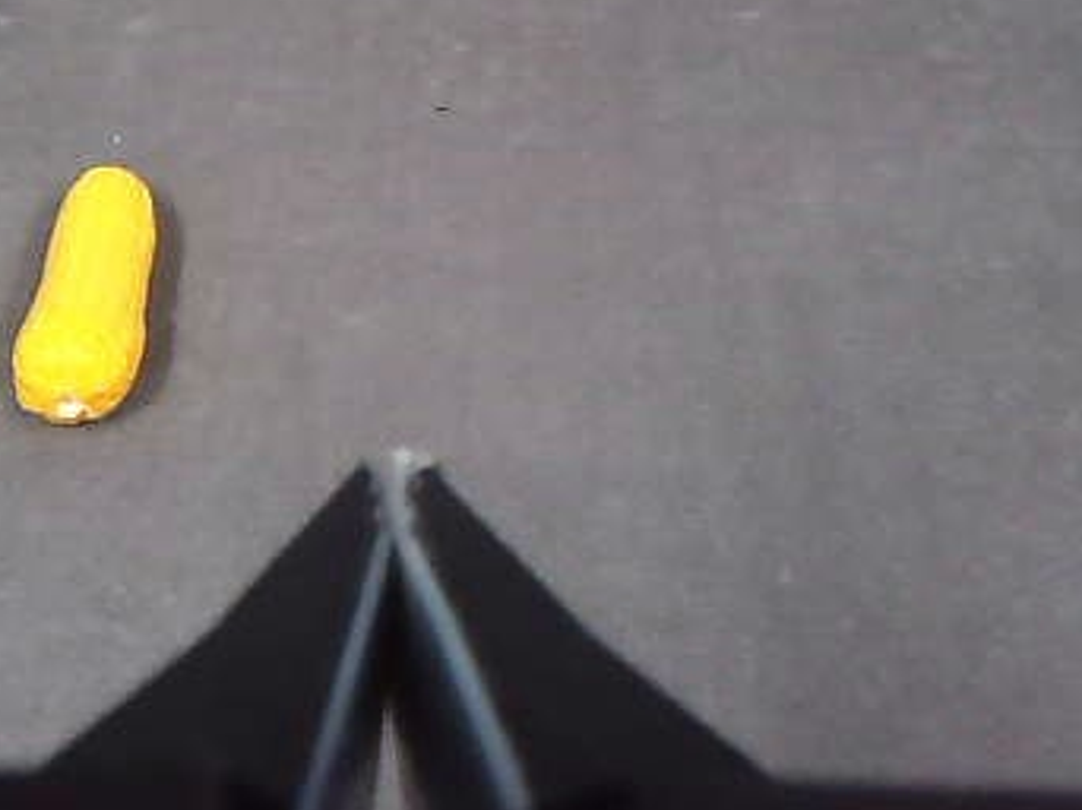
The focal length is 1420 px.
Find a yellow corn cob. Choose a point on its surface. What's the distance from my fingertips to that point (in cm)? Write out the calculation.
Where the fingertips would meet: pixel (403, 497), depth ≈ 13.4 cm
Yellow corn cob: pixel (90, 295), depth ≈ 53.5 cm
Forward = object depth - fingertip depth = 53.5 - 13.4 = 40.1 cm
Right of the fingertips ≈ -11.8 cm
Down from the fingertips ≈ 0.2 cm
Distance = √(forward² + right² + down²) = √(40.1² + (-11.8)² + 0.2²) = 41.8 cm
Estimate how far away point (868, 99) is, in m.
0.695
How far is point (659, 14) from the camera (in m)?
0.742
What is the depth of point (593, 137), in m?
0.669
